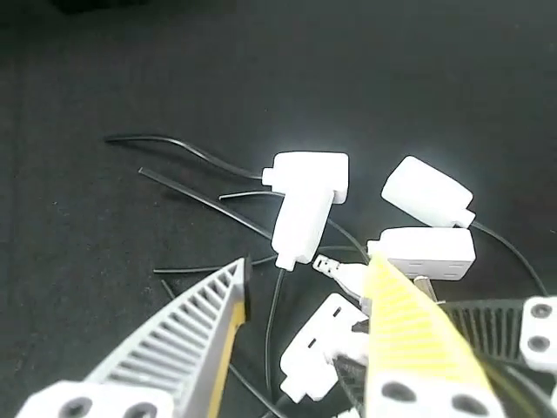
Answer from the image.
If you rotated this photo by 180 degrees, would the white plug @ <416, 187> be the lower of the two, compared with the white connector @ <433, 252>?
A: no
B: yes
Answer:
B
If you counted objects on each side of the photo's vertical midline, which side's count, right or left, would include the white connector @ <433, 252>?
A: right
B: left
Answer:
A
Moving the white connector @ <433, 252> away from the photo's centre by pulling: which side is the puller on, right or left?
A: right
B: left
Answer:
A
